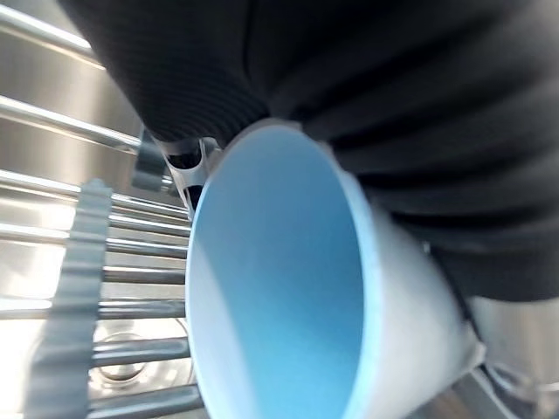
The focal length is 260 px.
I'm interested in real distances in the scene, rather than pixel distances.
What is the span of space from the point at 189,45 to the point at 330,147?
0.141 ft

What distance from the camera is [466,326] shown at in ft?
0.25

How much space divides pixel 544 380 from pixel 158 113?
142 mm

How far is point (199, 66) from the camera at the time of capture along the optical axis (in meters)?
0.07

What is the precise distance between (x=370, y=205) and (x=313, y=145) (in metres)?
0.04

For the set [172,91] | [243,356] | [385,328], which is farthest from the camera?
[243,356]

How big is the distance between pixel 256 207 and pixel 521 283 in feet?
0.30

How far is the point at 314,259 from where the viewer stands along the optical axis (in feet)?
0.42

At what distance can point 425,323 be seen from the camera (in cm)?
6.6

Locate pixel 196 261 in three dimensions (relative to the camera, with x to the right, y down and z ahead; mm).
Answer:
(-45, 22, 131)

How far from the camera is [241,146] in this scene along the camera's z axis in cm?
9.0

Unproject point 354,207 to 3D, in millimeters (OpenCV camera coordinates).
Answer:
(16, -2, 62)

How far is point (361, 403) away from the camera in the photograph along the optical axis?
0.06 meters

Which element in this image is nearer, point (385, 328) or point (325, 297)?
point (385, 328)

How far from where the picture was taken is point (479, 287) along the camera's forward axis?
2.58 inches

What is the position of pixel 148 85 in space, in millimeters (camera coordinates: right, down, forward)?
(-44, -42, 84)

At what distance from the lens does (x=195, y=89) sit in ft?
0.27

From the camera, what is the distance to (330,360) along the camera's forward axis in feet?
0.38

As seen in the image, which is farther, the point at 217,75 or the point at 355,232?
the point at 355,232

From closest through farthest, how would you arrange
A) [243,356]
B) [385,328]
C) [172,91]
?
[385,328]
[172,91]
[243,356]

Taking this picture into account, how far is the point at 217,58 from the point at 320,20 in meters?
0.03

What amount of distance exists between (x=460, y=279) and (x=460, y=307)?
0.037 feet

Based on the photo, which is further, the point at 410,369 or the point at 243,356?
the point at 243,356
